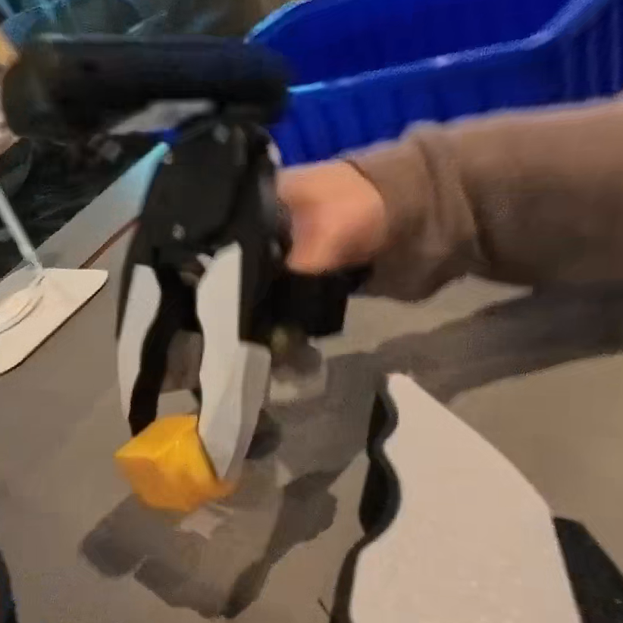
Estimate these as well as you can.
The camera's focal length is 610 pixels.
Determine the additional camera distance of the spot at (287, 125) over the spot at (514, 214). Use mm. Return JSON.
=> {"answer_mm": 252}
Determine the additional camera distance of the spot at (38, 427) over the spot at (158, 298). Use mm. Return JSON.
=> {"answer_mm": 166}
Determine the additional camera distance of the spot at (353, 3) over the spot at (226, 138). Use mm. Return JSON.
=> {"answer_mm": 489}
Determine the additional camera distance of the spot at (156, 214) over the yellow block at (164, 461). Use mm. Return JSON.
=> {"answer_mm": 43}
